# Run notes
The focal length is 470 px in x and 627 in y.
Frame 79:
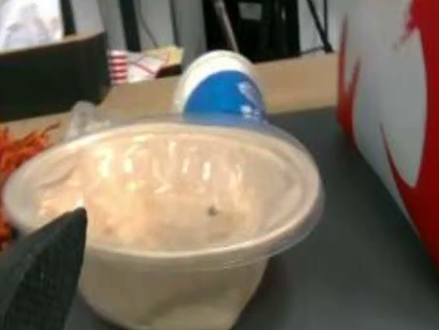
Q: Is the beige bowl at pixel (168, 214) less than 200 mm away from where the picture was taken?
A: nope
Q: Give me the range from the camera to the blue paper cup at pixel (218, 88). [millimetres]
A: Depth: 407 mm.
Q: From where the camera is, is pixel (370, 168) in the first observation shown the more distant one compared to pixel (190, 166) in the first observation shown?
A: yep
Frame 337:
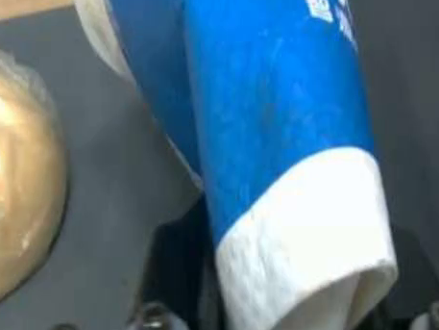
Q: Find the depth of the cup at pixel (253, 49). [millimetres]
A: Depth: 86 mm.
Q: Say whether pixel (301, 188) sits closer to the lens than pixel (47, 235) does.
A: yep
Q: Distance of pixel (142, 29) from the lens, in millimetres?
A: Estimated at 112 mm.
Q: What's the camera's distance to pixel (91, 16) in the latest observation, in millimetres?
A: Depth: 132 mm.
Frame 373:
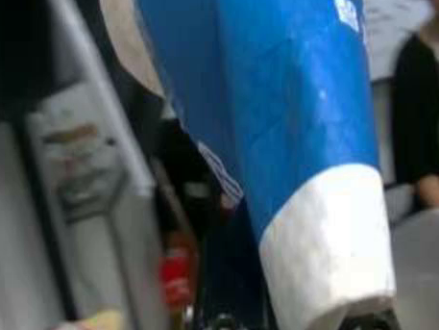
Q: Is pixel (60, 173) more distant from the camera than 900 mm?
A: yep
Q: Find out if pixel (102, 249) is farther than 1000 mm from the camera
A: yep
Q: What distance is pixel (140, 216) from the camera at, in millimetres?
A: Estimated at 2293 mm.
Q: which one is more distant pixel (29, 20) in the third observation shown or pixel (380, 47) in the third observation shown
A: The more distant is pixel (380, 47) in the third observation shown.
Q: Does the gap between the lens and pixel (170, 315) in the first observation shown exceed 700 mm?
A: nope
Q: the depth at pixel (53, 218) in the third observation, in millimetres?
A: Maybe 1327 mm.
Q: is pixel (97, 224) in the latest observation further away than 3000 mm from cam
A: nope
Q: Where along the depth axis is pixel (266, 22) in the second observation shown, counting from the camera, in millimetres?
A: Estimated at 86 mm.
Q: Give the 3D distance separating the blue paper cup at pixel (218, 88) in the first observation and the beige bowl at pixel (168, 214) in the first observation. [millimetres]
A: Best guess: 105 mm.
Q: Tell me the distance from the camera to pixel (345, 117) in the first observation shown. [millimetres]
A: 451 mm.
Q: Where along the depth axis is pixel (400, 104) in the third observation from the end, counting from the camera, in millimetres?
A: Somewhere near 305 mm.
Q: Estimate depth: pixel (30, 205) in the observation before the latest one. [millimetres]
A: Roughly 161 mm.
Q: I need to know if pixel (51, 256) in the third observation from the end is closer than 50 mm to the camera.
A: nope
